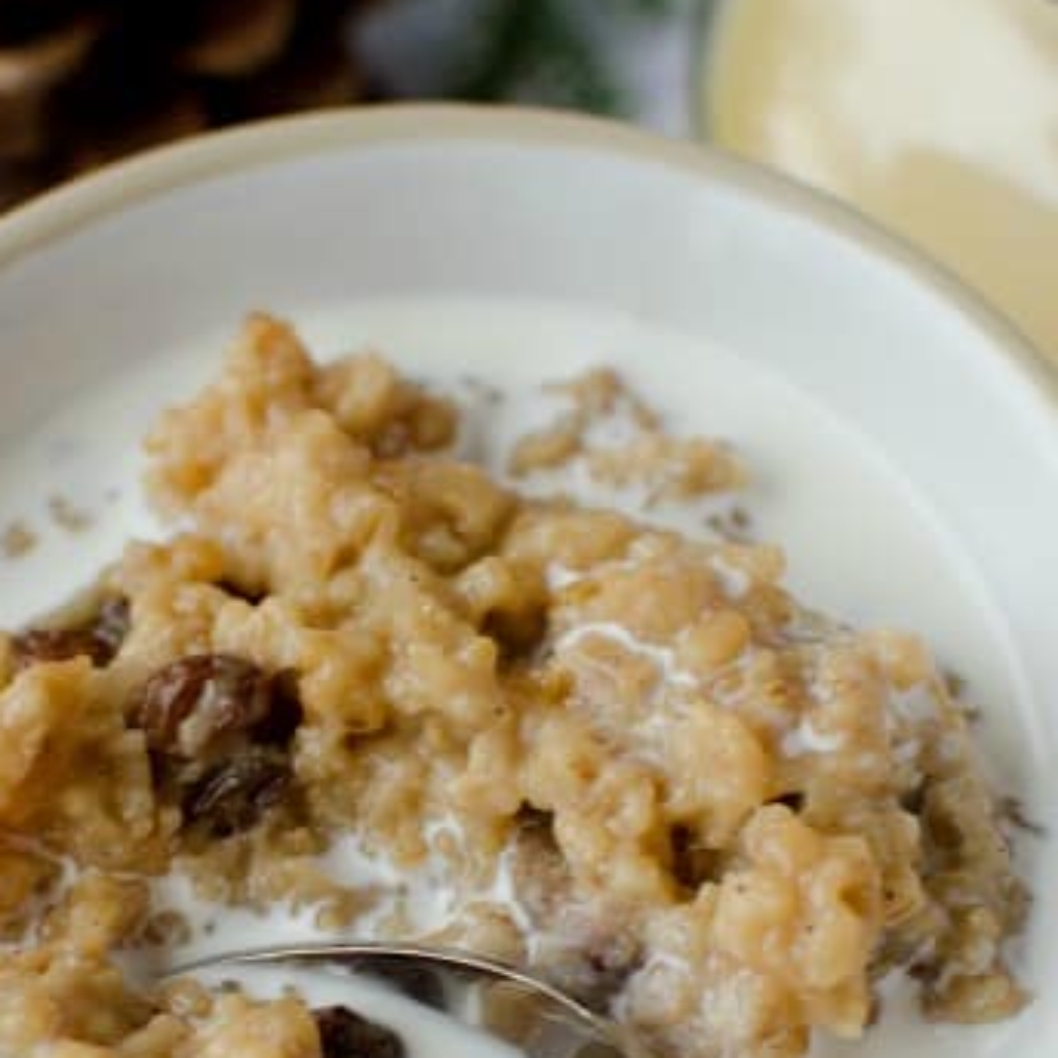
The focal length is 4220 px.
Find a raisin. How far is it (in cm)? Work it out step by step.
Position in the image: (213, 705)
Edges: (133, 711), (296, 699)
Size in pixels = sqrt((296 - 133)^2 + (711 - 699)^2) = 163 px
Actual size: about 1.5 cm
Depth = focal length * actual size / size in pixels = 4220 * 1.5 / 163 = 38.8 cm
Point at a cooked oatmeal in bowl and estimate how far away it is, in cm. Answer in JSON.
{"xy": [401, 804], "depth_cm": 38.4}
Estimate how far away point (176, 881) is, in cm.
38.6
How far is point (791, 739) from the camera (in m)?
0.378
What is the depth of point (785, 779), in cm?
37.6
